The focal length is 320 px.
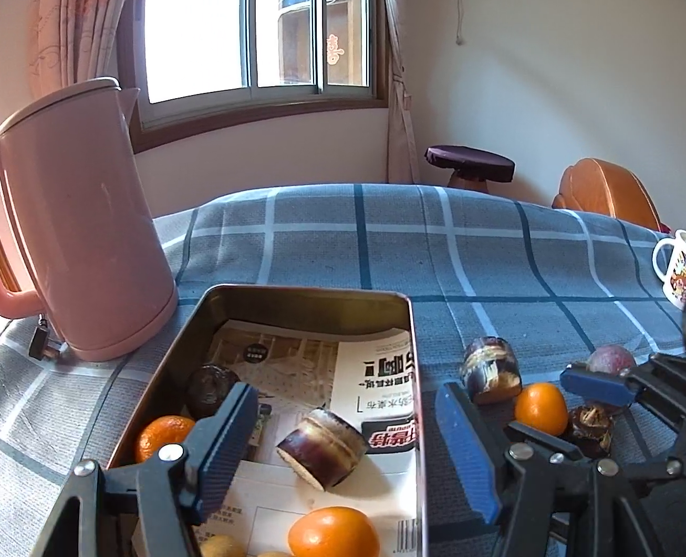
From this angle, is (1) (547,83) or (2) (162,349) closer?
(2) (162,349)

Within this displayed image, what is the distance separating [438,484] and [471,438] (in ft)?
0.33

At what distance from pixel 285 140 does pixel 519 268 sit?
1.32 meters

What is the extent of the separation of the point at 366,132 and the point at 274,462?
2132mm

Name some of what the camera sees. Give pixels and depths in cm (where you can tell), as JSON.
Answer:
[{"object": "dark water chestnut", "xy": [210, 390]}, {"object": "metal tin", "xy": [415, 366], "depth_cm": 16.7}, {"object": "pink kettle", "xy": [76, 219], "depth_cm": 18.1}, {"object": "blue checked tablecloth", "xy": [460, 261], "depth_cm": 34.7}, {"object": "stool", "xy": [470, 164], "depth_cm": 179.5}]

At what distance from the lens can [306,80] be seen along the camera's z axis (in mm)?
1539

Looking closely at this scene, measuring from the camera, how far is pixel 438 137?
2328 mm

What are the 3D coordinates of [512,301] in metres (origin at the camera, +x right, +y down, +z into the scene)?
(0.172, 0.021, 0.294)

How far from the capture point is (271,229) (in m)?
0.36

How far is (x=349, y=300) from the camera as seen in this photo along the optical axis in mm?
228

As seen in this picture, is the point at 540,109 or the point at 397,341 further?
the point at 540,109

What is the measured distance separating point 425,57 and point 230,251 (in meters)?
2.51

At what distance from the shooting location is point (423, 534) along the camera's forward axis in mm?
91

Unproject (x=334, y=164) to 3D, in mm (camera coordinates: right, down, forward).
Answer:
(-48, -667, 1786)

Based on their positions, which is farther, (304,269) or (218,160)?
(218,160)

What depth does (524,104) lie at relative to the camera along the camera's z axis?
1.84m

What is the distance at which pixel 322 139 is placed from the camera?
162.6 centimetres

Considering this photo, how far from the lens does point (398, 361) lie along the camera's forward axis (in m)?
0.22
